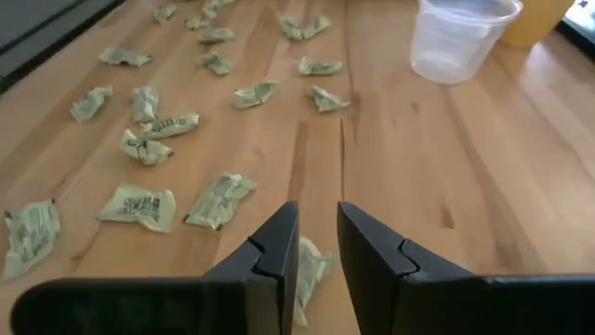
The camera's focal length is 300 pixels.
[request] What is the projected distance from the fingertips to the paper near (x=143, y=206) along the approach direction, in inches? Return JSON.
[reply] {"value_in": 4}
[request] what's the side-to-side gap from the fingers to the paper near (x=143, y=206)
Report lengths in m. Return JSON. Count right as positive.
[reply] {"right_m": -0.13}
